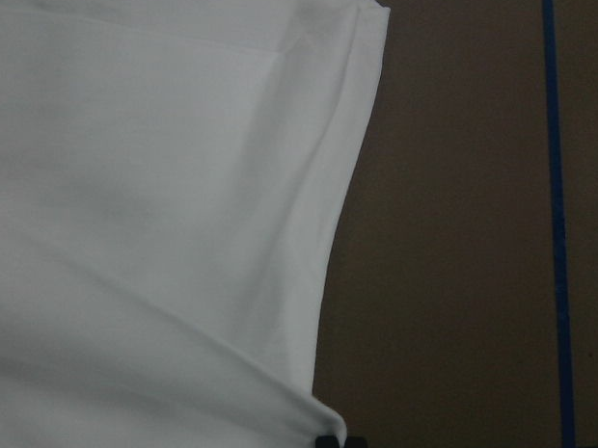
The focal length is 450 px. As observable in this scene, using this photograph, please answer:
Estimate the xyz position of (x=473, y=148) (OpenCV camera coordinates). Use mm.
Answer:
(104, -45, 265)

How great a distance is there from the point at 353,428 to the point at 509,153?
18.6 centimetres

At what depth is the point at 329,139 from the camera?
22.7 centimetres

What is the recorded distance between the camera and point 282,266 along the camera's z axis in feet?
0.666

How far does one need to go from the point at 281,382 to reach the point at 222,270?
0.180 feet

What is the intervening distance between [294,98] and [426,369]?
0.154 metres

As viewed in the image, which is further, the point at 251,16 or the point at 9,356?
the point at 251,16

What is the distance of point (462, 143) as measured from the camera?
0.861ft

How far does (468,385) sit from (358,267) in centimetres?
8.8

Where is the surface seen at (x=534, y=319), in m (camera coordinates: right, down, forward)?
(0.137, 0.056, 0.258)

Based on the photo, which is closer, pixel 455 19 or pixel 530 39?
pixel 455 19

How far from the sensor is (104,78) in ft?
0.650

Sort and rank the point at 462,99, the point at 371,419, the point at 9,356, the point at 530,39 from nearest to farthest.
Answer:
1. the point at 9,356
2. the point at 371,419
3. the point at 462,99
4. the point at 530,39

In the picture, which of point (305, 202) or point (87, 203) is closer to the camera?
point (87, 203)

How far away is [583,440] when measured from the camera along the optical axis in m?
0.255

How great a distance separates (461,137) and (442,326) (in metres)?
0.111

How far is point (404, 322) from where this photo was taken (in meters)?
0.229

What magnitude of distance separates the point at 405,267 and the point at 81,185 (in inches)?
6.29

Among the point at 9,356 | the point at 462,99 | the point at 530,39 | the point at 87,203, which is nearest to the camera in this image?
the point at 9,356

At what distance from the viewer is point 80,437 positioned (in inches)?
6.68

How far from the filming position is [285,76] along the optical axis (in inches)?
8.96

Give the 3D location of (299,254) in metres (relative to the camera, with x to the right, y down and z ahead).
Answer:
(0.000, 0.014, 0.208)

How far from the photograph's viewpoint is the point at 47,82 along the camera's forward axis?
19.0 cm
